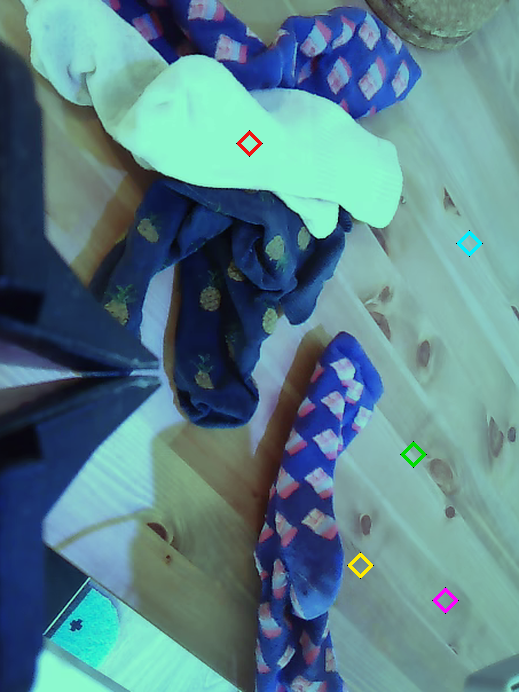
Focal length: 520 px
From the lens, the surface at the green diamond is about 0.447 meters away.
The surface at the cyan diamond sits 0.479 meters from the camera.
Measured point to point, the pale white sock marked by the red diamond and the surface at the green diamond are 0.292 meters apart.
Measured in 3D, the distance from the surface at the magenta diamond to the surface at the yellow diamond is 0.117 meters.
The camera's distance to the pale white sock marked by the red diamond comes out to 0.296 meters.
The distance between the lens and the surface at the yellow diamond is 0.419 meters.
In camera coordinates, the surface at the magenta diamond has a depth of 0.473 meters.
